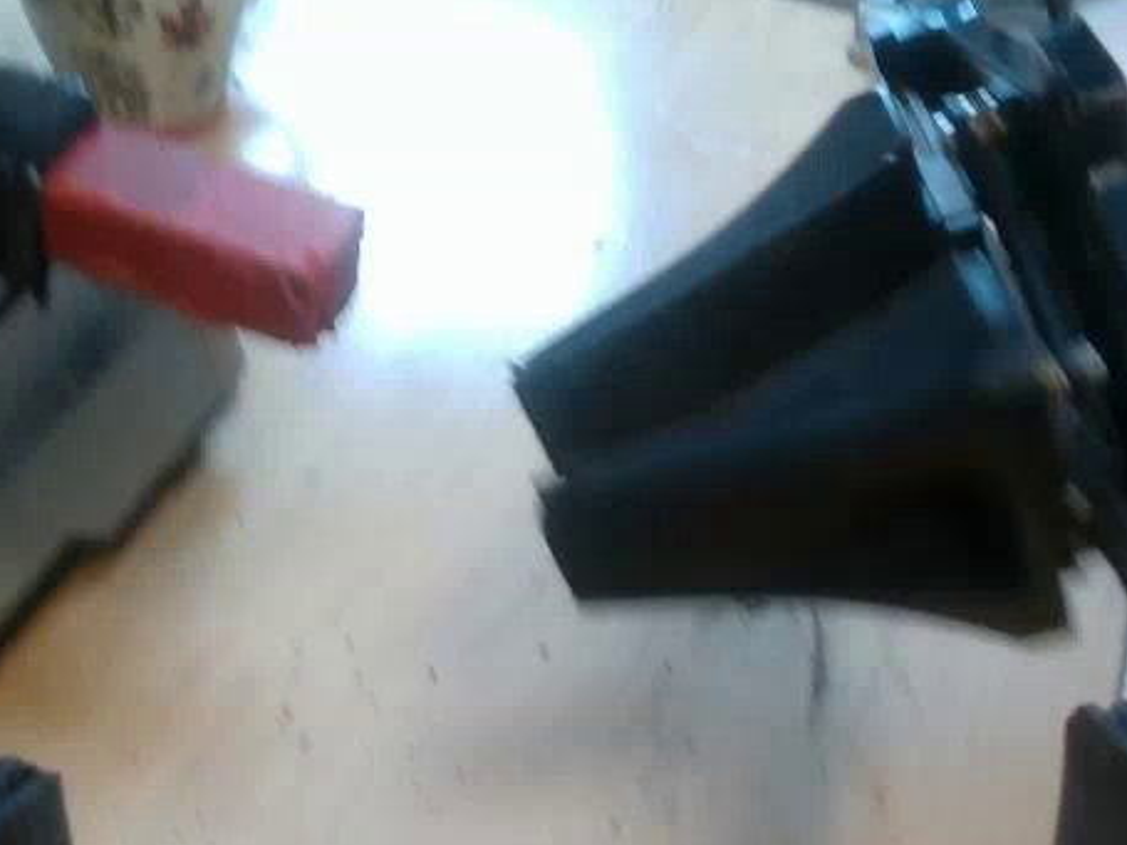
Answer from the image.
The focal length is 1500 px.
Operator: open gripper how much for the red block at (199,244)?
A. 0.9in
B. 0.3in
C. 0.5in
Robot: A
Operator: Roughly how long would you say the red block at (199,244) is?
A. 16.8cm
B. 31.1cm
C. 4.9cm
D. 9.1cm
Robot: C
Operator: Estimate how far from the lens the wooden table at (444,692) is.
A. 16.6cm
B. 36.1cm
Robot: B
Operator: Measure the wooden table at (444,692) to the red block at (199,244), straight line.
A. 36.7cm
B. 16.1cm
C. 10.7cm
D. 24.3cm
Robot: B
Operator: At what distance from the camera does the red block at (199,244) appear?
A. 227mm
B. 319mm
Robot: A
